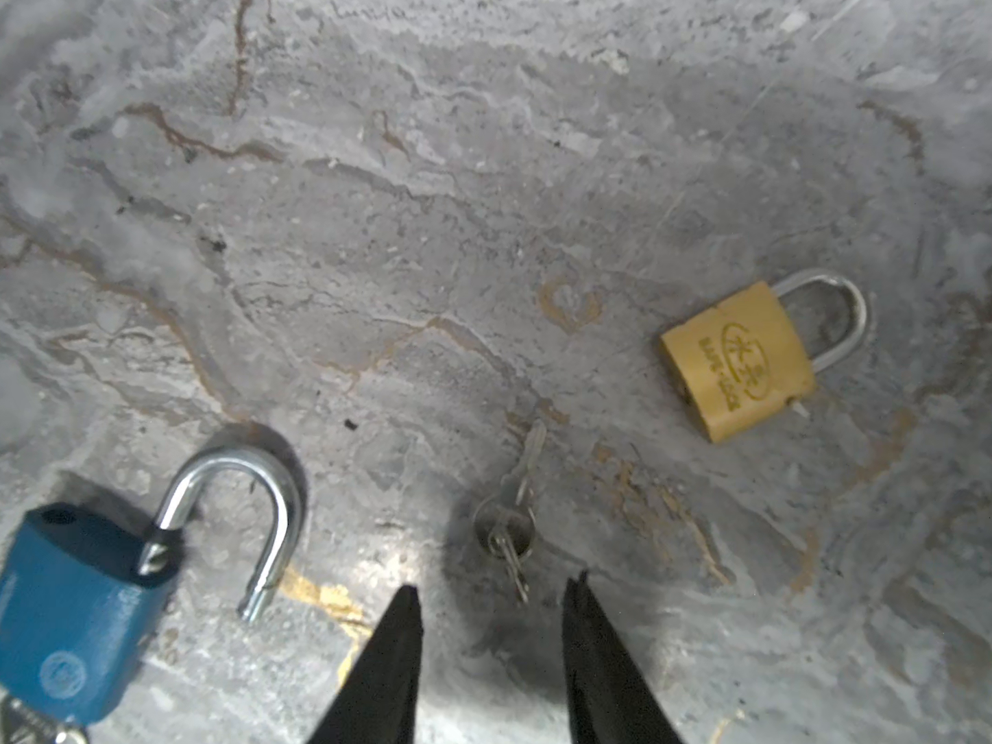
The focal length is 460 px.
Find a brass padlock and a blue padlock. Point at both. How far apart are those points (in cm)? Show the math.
Brass padlock: pixel (738, 362), depth ≈ 9.4 cm
Blue padlock: pixel (64, 633), depth ≈ 10.6 cm
Gap across the image ≈ 16.0 cm
Depth gap = 10.6 - 9.4 = 1.2 cm
Total distance = sqrt(gap across the image^2 + depth gap^2) = sqrt(16.0^2 + 1.2^2) = 16.0 cm
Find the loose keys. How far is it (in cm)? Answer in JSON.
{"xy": [510, 518], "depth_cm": 11.0}
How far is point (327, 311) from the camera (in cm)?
11.4
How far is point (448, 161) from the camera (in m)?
0.112
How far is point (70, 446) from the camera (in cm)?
12.1
